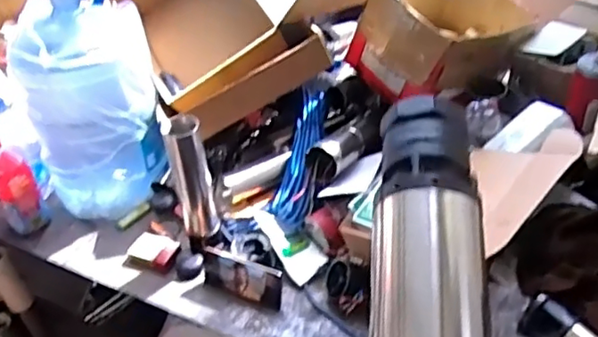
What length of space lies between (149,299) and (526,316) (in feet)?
2.202

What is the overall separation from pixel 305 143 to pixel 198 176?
249 mm

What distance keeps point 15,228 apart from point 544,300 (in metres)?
1.042

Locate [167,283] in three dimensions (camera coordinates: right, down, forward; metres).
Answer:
(-0.252, 0.219, 1.179)

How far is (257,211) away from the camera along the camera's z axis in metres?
1.250

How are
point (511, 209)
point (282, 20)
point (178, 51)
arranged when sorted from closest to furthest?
1. point (511, 209)
2. point (282, 20)
3. point (178, 51)

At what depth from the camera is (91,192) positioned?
4.272 ft

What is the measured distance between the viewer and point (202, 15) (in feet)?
5.085

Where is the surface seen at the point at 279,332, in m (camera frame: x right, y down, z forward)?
(-0.034, 0.283, 1.068)

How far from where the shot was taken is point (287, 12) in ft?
4.229

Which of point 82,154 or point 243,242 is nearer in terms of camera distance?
point 243,242

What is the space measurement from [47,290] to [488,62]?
1490 millimetres

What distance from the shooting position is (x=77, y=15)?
1199 millimetres

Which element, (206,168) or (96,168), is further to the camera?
(96,168)

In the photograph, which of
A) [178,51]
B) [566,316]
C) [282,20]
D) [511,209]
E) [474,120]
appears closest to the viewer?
[566,316]

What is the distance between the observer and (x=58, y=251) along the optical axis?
1297 millimetres

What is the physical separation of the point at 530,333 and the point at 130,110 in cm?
84.3

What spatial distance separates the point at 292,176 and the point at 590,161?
54.5cm

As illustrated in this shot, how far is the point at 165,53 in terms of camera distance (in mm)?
1570

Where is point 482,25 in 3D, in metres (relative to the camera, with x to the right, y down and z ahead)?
(0.437, -0.341, 1.458)

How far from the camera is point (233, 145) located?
1336 mm

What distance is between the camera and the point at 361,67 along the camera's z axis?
1.323 meters

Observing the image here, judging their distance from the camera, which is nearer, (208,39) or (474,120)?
(474,120)
